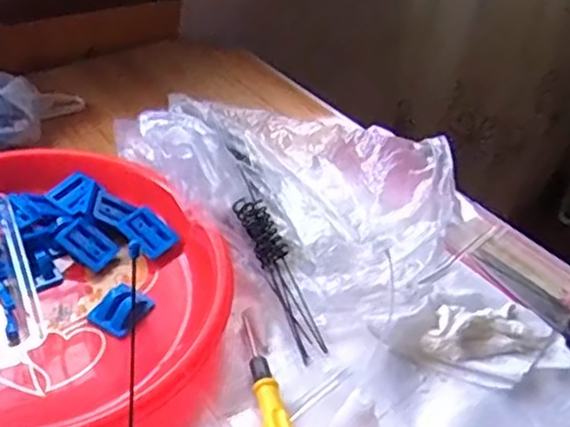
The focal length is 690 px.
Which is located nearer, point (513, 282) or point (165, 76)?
point (513, 282)

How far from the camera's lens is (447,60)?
1.570 metres

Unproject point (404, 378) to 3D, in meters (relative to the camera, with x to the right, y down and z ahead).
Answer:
(0.085, 0.119, 0.511)

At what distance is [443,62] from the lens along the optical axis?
1555mm

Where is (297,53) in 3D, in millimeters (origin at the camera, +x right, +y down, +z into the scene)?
(23, -330, 1419)

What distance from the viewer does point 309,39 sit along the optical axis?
1388 mm

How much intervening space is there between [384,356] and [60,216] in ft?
0.943

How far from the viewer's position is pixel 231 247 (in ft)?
1.785

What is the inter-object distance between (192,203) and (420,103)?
112.6 cm

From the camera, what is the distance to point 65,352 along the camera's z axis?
47.8 centimetres

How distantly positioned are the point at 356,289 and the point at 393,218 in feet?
0.227

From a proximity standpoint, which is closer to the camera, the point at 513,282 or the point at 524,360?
the point at 524,360

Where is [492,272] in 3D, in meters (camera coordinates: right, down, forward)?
(0.174, 0.050, 0.607)

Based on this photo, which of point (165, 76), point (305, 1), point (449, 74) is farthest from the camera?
point (449, 74)

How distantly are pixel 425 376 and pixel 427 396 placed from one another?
0.67 inches

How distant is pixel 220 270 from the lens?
53.6 centimetres

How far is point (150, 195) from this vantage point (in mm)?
591

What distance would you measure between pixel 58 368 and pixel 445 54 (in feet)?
4.137

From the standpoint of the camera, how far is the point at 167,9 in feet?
2.844

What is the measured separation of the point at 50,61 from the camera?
2.610ft

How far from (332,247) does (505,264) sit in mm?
171

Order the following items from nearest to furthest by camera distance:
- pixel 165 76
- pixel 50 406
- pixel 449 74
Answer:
pixel 50 406
pixel 165 76
pixel 449 74
